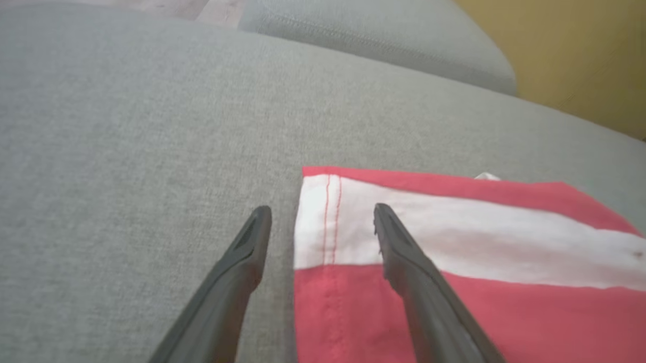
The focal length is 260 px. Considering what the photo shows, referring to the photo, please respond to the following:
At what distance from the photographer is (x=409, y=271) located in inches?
2.93

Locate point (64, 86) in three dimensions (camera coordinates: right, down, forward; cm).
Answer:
(-15.5, -5.7, 14.9)

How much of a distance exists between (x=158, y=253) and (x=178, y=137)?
6.8cm

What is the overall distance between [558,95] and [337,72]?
20.64 inches

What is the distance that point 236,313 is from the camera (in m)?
0.066

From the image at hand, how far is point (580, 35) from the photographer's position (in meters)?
0.458

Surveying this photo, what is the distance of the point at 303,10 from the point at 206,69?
296mm

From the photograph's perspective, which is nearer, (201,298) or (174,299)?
(201,298)

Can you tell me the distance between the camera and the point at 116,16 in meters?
0.222

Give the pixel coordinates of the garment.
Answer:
(534,321)

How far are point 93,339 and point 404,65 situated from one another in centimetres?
49.6

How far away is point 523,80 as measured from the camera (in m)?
0.562

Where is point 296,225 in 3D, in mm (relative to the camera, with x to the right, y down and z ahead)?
(-12, 20, 119)

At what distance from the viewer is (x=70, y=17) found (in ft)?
0.680

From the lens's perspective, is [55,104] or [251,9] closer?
[55,104]

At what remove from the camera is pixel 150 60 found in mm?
184

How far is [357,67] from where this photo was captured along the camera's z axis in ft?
0.841

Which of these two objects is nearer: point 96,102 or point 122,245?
point 122,245
